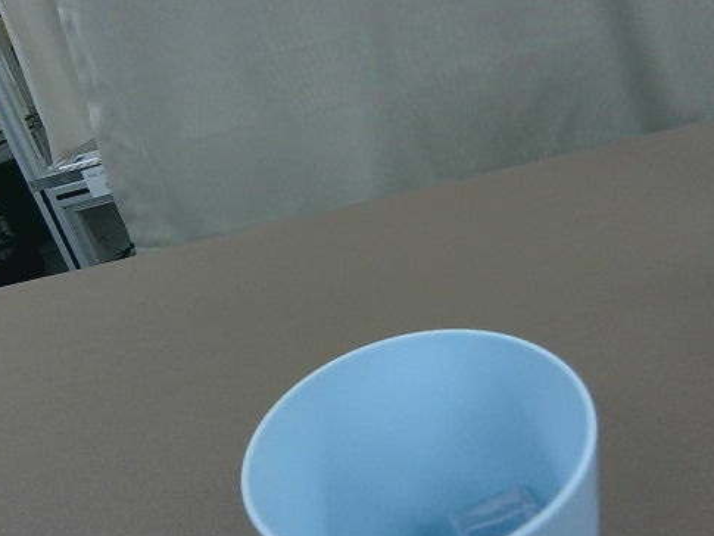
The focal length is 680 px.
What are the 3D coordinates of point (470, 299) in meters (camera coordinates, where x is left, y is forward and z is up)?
(-0.060, 0.360, -0.017)

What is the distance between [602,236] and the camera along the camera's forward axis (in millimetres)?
384

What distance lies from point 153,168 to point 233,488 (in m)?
0.945

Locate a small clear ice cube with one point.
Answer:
(496,517)

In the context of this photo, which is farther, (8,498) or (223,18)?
(223,18)

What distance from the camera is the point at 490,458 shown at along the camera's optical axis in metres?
0.185

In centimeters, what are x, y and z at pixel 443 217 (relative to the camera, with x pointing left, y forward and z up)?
(-6.0, 46.9, 3.5)

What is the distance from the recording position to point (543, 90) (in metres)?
1.061

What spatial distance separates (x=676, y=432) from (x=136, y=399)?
0.846ft

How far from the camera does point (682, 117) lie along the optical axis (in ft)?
3.418

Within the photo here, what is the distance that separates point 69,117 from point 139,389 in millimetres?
1103

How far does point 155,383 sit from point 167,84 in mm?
819

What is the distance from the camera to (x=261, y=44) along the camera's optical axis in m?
1.051

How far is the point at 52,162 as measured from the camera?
1290 millimetres

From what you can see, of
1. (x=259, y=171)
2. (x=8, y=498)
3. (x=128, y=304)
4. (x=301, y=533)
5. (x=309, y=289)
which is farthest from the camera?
(x=259, y=171)

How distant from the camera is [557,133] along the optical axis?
3.567 feet

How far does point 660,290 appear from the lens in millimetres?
319

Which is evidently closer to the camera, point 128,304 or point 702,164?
point 702,164
